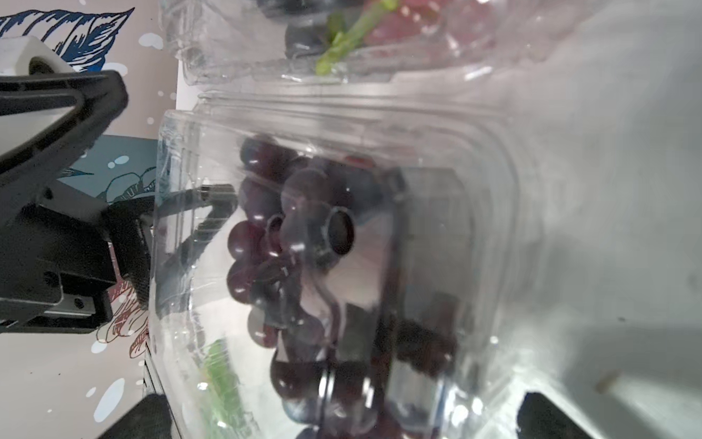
| distance between pixel (606, 296) and pixel (29, 377) (millimetres) | 624 |
| viewer distance to pixel (608, 93) (millimetres) | 93 |
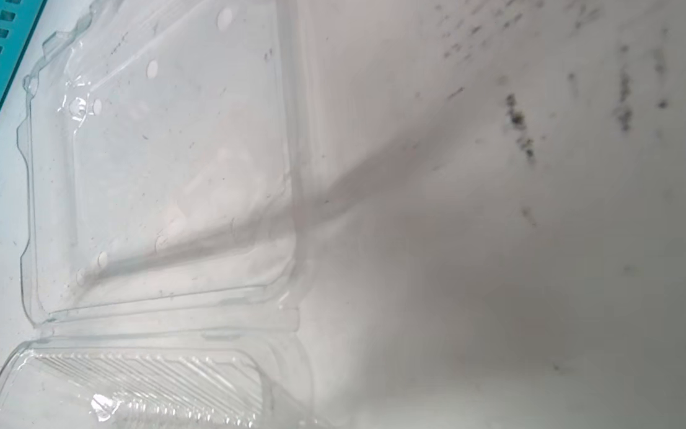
| distance between pixel (305, 79) and pixel (225, 57) (millimetres) | 37 |
| viewer distance to pixel (305, 79) (millimetres) | 147 |
